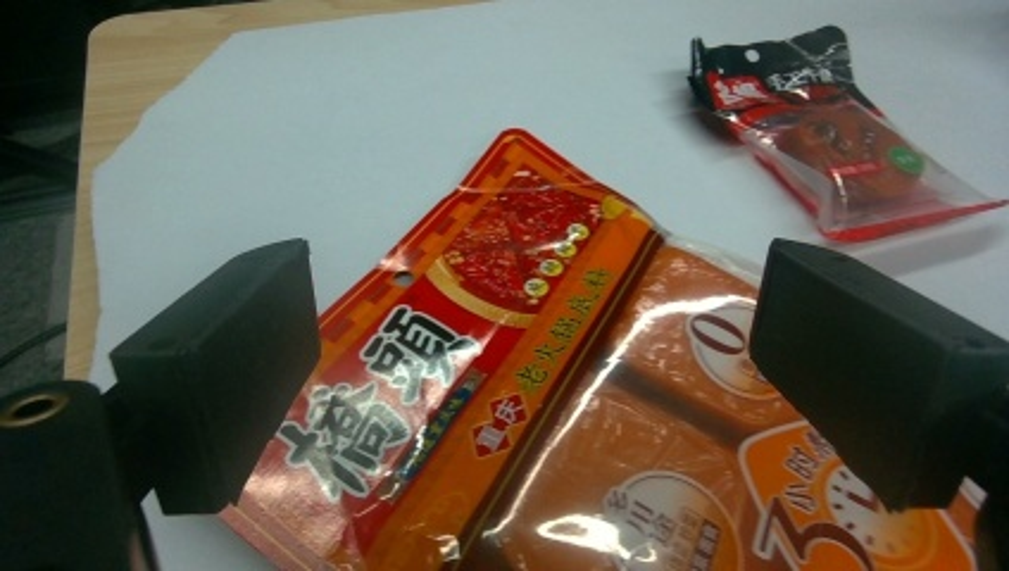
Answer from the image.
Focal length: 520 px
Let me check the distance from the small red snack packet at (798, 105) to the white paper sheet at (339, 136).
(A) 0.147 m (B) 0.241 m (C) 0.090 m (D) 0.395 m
B
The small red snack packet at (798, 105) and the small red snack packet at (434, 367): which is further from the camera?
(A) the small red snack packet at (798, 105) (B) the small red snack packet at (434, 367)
A
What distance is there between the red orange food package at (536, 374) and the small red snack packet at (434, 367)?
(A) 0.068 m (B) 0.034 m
B
